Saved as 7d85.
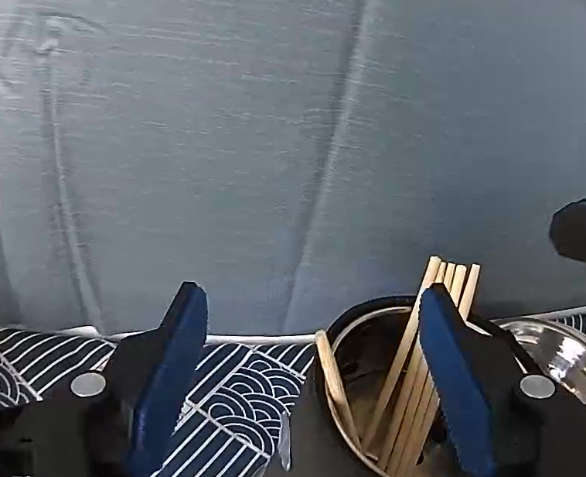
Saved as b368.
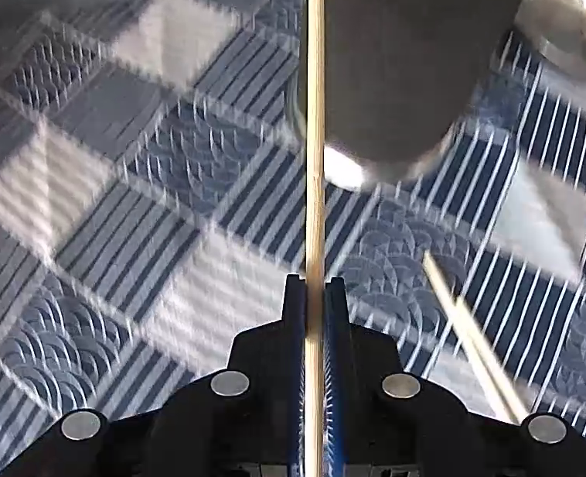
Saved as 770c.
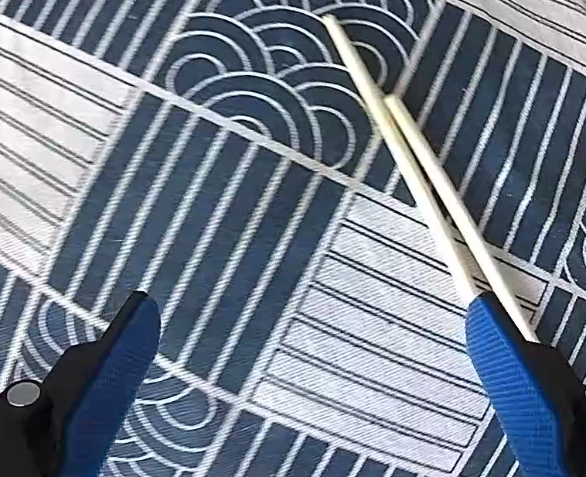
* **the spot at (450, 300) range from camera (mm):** 141
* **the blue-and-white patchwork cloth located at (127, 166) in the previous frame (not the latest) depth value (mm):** 293
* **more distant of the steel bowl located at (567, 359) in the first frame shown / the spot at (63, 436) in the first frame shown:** steel bowl located at (567, 359) in the first frame shown
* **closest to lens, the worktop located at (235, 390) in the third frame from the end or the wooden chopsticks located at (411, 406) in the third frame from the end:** wooden chopsticks
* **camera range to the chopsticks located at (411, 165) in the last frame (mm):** 139
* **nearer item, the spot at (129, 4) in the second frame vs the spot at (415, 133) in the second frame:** spot at (415, 133) in the second frame
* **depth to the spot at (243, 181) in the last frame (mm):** 142
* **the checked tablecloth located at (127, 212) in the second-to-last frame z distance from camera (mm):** 282
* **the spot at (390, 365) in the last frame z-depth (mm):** 140
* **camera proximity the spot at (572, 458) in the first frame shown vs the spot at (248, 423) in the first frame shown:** spot at (572, 458) in the first frame shown
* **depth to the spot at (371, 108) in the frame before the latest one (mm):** 235
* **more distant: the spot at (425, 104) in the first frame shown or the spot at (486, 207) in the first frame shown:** spot at (486, 207) in the first frame shown
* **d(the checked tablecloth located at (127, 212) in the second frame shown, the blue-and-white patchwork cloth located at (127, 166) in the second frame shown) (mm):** 33
